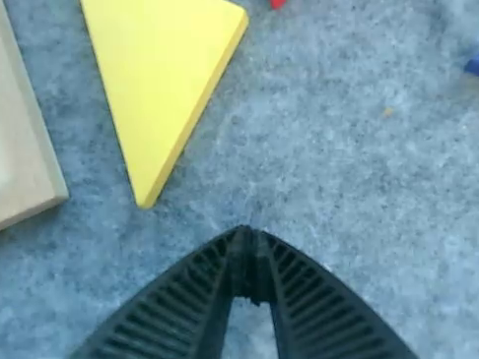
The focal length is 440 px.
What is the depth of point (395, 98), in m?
0.140
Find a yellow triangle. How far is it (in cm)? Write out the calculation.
Location: (166, 37)
Edges: (101, 72), (242, 33)
Size in pixels = sqrt((242 - 101)^2 + (72 - 33)^2) = 146 px
True size: about 4.6 cm
Distance = focal length * true size / size in pixels = 440 * 4.6 / 146 = 13.9 cm
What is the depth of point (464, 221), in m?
0.134
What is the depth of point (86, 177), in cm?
14.5
